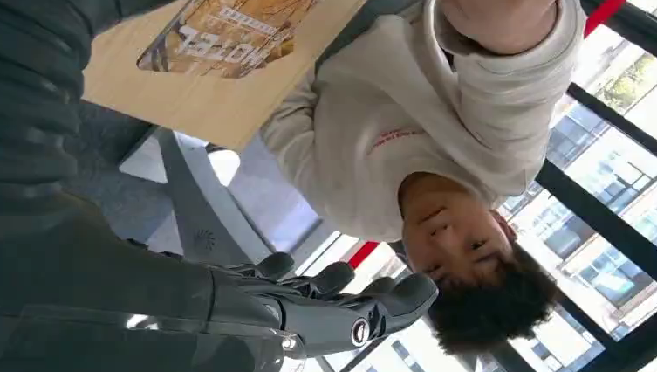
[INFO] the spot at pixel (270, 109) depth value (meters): 0.655
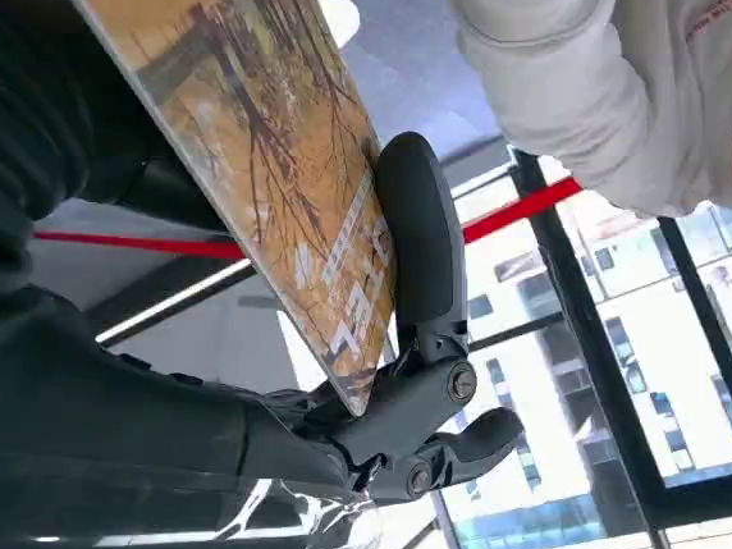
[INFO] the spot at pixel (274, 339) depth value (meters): 3.146
